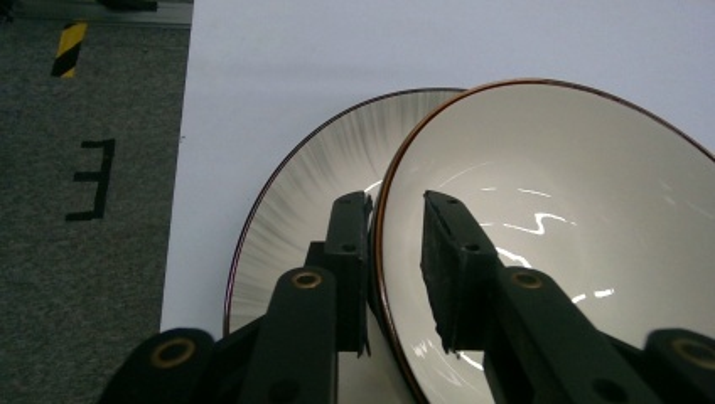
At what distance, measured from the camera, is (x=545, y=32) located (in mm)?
237

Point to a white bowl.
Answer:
(572, 209)

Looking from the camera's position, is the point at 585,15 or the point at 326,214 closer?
the point at 326,214

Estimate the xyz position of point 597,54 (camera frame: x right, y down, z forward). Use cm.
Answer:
(15.6, -9.6, 23.6)

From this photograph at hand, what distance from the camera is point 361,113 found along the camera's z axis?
0.496ft

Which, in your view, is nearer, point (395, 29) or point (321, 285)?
point (321, 285)

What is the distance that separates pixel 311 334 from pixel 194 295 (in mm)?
100

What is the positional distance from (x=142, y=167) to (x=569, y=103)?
926mm

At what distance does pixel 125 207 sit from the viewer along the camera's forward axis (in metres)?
0.80

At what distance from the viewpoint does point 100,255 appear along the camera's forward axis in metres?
0.76

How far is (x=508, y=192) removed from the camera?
13.4cm

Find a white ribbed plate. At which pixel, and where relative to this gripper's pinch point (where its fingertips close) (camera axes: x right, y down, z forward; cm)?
[295,209], offset (-3.3, -0.5, 2.7)

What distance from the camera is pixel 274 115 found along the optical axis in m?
0.18

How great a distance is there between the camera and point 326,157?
0.482 ft

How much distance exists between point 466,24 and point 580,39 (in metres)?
0.08

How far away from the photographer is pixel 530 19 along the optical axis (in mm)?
241

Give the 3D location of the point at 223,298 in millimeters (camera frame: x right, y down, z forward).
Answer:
(-52, 37, 141)

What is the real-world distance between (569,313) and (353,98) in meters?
0.15

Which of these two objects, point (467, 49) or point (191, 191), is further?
point (467, 49)
